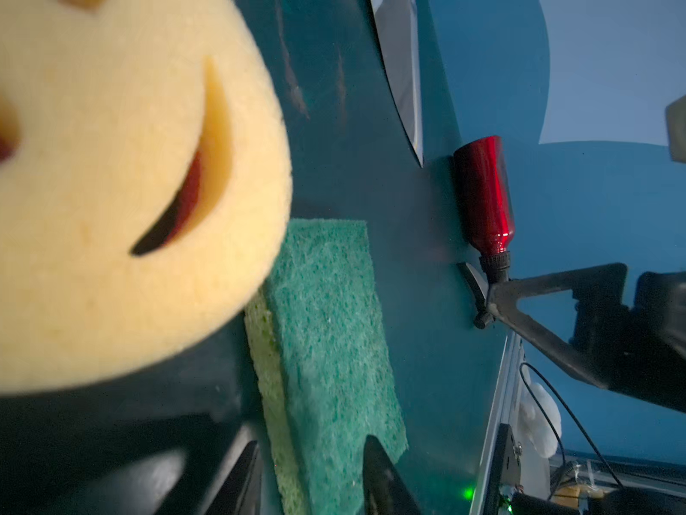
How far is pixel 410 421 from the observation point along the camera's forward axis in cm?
19.6

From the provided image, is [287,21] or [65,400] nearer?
[65,400]

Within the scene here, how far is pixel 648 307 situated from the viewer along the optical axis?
0.18 m

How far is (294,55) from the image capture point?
0.16 meters

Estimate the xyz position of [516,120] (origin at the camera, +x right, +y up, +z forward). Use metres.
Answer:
(0.234, 0.172, 0.443)

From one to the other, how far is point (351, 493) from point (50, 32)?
0.15m

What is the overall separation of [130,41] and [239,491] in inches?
3.74

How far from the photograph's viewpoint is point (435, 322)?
25.4 centimetres

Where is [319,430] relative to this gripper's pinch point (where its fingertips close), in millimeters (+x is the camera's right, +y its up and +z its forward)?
(2, -4, 19)

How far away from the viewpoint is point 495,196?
0.34 meters

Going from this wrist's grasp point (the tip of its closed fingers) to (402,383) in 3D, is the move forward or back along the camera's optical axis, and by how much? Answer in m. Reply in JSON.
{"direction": "forward", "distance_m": 0.106}

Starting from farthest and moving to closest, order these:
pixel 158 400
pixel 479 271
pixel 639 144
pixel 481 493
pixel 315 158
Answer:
1. pixel 639 144
2. pixel 479 271
3. pixel 481 493
4. pixel 315 158
5. pixel 158 400

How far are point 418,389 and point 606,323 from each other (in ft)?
0.37

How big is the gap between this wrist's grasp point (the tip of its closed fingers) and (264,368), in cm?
3.2

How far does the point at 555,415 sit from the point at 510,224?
0.27 metres

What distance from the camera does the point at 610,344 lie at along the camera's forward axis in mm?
177

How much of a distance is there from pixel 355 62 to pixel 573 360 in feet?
0.73

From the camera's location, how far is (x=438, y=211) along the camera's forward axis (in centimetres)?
30.5

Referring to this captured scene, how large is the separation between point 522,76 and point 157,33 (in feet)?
1.58

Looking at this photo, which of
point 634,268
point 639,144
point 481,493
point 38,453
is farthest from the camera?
point 634,268

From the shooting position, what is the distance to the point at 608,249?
452 mm

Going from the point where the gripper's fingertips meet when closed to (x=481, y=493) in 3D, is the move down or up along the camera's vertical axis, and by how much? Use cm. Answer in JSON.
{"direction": "down", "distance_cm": 15.5}

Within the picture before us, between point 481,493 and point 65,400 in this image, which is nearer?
point 65,400

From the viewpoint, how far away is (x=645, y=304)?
0.18 meters

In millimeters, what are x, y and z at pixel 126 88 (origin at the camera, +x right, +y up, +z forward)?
(-42, 31, 55)

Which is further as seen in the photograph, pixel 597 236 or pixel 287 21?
pixel 597 236

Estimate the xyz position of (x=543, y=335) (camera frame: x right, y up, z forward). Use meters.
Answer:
(0.112, -0.042, 0.174)
